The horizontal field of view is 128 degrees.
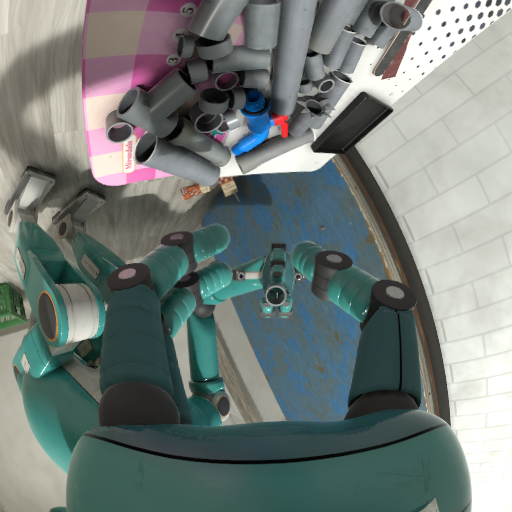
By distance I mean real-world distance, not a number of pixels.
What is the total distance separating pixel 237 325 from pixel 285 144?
2.129 metres

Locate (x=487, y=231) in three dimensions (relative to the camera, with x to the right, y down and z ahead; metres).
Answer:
(0.501, -0.053, 0.315)

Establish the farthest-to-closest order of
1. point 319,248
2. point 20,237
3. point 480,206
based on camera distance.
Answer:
1. point 480,206
2. point 20,237
3. point 319,248

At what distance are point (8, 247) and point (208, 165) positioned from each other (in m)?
0.885

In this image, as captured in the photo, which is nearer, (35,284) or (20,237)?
(35,284)

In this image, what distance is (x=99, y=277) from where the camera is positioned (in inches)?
18.76

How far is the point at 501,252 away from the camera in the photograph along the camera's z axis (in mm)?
293

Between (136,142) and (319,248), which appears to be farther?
(136,142)

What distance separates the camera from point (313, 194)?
564mm

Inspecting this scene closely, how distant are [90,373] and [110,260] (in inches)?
11.15

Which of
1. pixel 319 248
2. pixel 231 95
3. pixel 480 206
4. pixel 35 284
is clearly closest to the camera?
pixel 319 248

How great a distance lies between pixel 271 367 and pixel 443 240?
878 mm

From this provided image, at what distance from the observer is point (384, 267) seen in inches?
17.81

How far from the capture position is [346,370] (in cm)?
60.9

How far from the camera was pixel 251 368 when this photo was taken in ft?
6.953

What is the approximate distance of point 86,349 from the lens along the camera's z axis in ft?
1.495

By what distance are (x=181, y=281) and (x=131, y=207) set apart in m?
0.796

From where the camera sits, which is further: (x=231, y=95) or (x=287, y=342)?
(x=287, y=342)

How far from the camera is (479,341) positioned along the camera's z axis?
348mm

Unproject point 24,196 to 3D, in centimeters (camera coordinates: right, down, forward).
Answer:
(-57.8, -14.8, 35.1)

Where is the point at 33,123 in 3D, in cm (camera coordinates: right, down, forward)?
(-44.8, -26.7, 24.8)

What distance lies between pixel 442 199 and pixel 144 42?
22.75 inches

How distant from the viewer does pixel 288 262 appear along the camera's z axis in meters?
0.366
